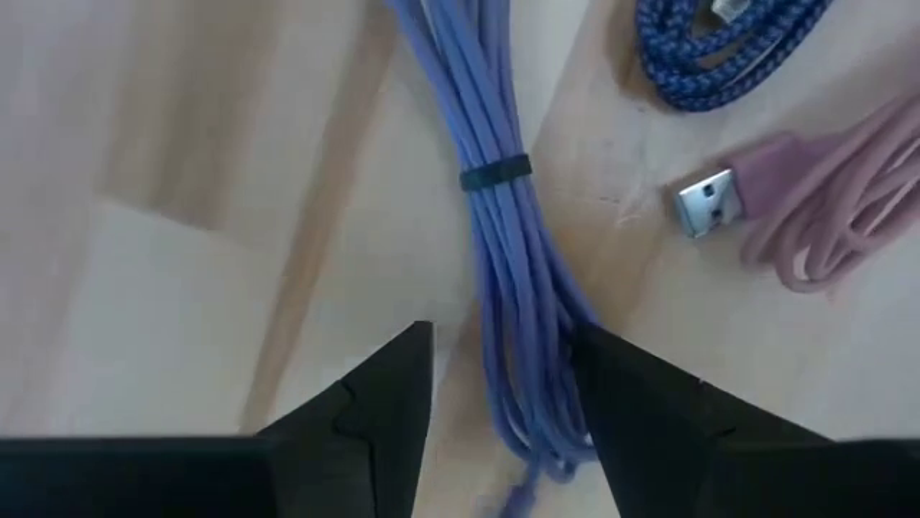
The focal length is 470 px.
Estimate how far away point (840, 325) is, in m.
0.114
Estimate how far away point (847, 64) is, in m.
0.101
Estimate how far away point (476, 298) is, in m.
0.116
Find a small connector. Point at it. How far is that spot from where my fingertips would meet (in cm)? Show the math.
Where the fingertips would meet: pixel (505, 341), depth ≈ 10.9 cm
Small connector: pixel (707, 202), depth ≈ 10.6 cm
Forward = object depth - fingertip depth = 10.6 - 10.9 = -0.3 cm
Right of the fingertips ≈ 4.6 cm
Down from the fingertips ≈ -3.2 cm
Distance = sqrt(forward^2 + right^2 + down^2) = sqrt((-0.3)^2 + 4.6^2 + (-3.2)^2) = 5.6 cm
